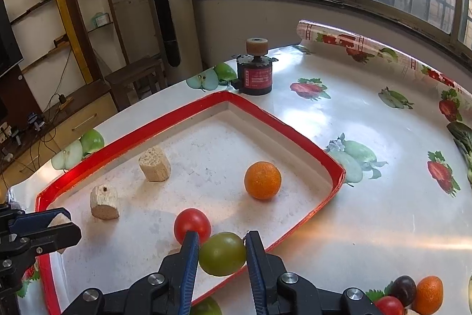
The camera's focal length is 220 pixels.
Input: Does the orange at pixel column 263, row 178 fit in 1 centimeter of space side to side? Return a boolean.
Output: False
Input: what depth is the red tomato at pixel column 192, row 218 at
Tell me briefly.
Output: Close to 17.4 centimeters.
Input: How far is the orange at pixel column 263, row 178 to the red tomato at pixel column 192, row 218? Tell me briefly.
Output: approx 7.1 centimeters
